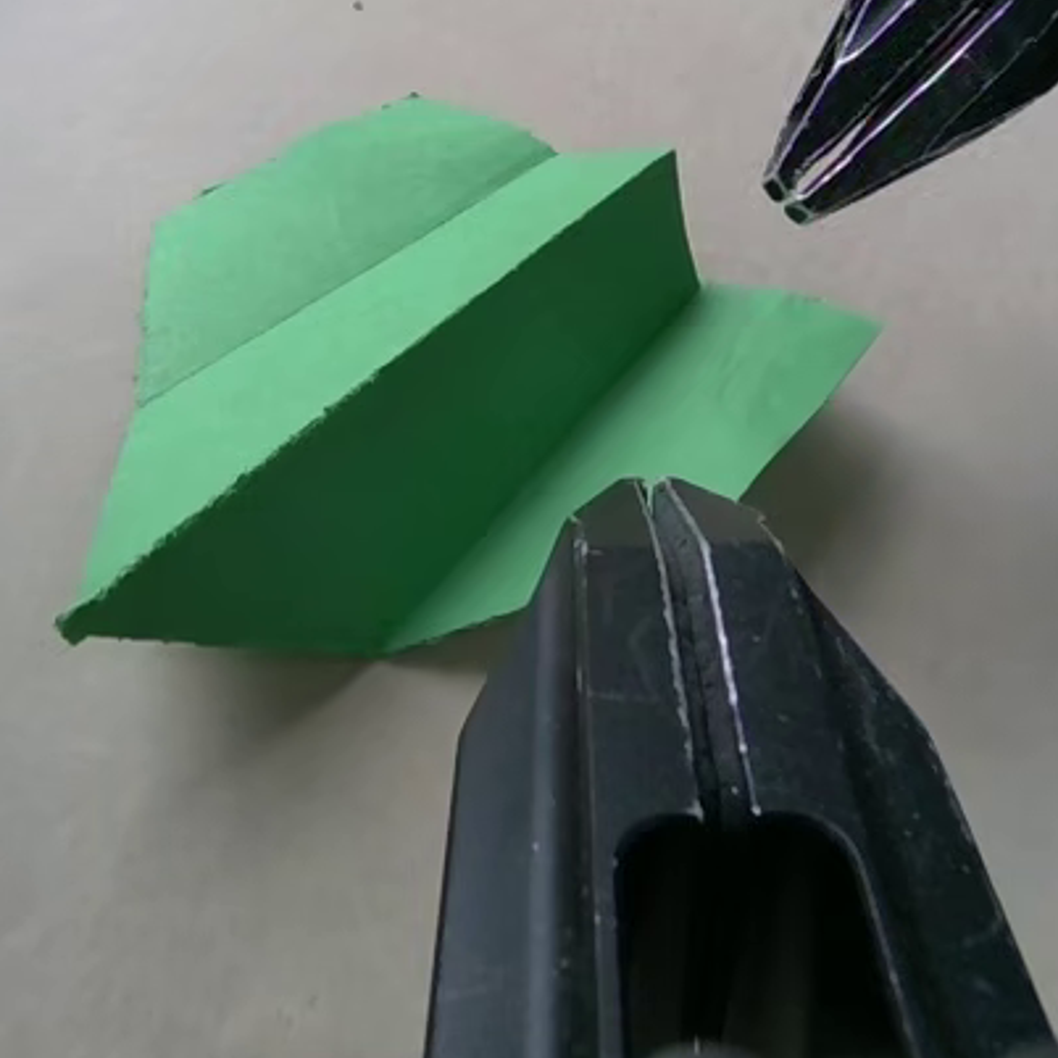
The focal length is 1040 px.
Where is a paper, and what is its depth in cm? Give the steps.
Pixel: (432, 327)
Opposite edges: (142, 346), (752, 478)
Span in the image = sqrt((752 - 142)^2 + (478 - 346)^2) = 624 px
Actual span ≈ 10.1 cm
Distance from the camera = focal length * actual span / span in the image = 1040 * 10.1 / 624 = 16.8 cm
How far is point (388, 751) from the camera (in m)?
0.154
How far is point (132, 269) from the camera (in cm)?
19.8
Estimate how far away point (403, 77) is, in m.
0.249
